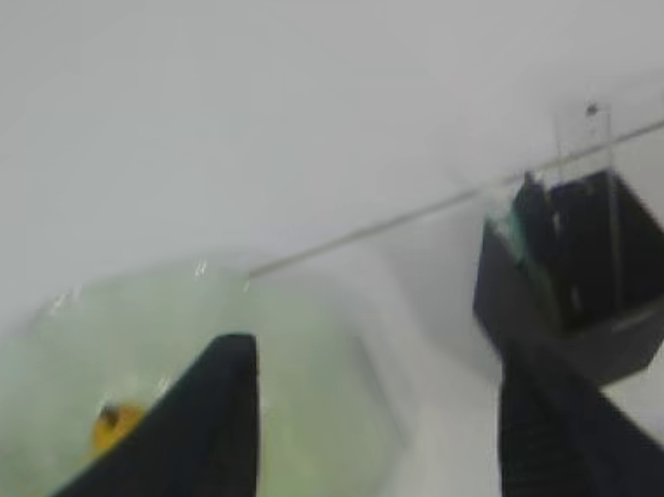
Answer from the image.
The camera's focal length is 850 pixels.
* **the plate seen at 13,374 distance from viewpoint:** 454 mm
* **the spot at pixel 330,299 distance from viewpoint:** 516 mm
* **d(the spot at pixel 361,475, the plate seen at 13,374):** 185 mm
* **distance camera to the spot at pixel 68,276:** 535 mm
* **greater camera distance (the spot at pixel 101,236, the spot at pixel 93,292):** The spot at pixel 101,236
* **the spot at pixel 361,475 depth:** 433 mm
